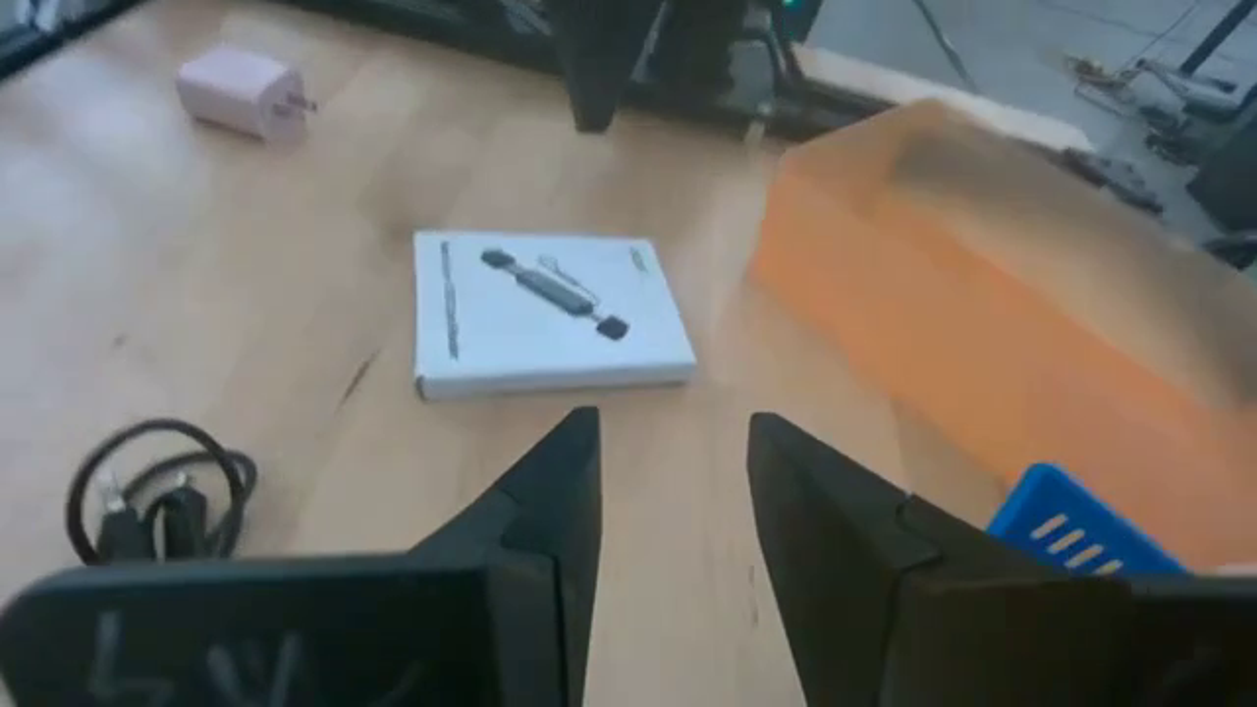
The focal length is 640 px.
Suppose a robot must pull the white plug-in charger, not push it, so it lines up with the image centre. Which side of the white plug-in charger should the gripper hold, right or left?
right
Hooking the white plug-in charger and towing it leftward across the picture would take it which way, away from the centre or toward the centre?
away from the centre
